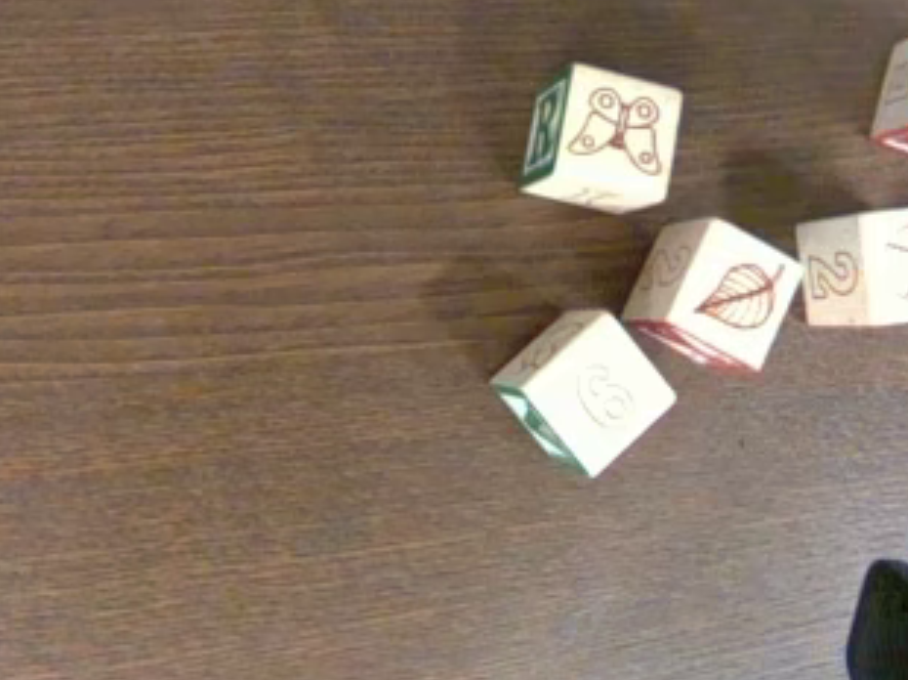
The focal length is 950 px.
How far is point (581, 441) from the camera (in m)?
0.24
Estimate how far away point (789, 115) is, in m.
0.28
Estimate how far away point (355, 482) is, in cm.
25.7
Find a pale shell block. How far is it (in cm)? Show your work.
Location: (587, 397)
Endpoints: (540, 339), (631, 442)
Span in pixels = sqrt((631 - 540)**2 + (442 - 339)**2) = 137 px
Real span ~ 3.4 cm
Distance from the camera = focal length * real span / span in pixels = 950 * 3.4 / 137 = 23.6 cm
